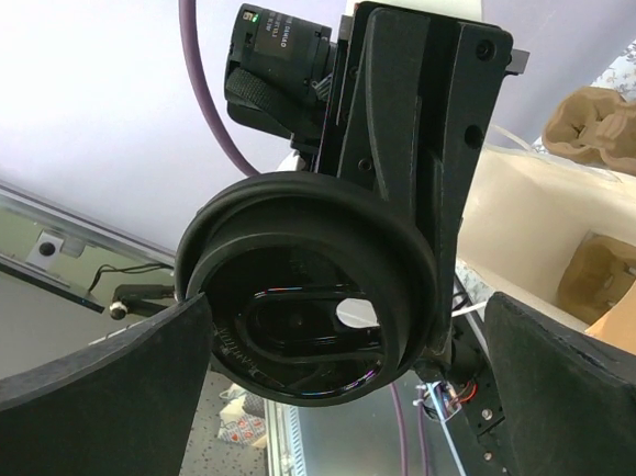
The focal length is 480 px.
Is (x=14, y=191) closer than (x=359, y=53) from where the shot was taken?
No

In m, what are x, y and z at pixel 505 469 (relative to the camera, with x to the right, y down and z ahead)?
(0.243, 0.301, 0.595)

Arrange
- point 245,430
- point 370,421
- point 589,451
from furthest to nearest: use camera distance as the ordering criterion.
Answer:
point 245,430
point 370,421
point 589,451

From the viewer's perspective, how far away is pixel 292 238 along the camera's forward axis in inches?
5.02

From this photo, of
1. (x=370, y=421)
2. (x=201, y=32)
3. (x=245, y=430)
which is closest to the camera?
(x=201, y=32)

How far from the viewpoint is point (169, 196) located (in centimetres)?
81.1

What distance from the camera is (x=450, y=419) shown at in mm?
700

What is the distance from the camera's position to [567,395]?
8.8 centimetres

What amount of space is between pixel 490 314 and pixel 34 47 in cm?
72.5

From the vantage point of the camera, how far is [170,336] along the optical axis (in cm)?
11.6

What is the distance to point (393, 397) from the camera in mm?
814

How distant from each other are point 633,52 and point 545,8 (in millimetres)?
154

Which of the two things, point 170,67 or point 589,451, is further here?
point 170,67

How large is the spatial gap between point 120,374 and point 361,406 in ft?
2.780

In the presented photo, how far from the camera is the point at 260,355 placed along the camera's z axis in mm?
151

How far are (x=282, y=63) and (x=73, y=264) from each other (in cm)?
72.9

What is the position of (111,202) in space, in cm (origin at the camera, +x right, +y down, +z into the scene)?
(-33.7, -5.9, 80.1)

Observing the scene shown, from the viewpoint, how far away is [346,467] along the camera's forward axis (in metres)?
0.846

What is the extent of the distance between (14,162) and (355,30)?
28.73 inches

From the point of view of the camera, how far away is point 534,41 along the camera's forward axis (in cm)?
73.9

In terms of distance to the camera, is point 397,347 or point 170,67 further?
point 170,67

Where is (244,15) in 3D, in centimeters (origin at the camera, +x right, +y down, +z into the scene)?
(-3.9, -12.0, 25.9)

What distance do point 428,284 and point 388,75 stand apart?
82 mm
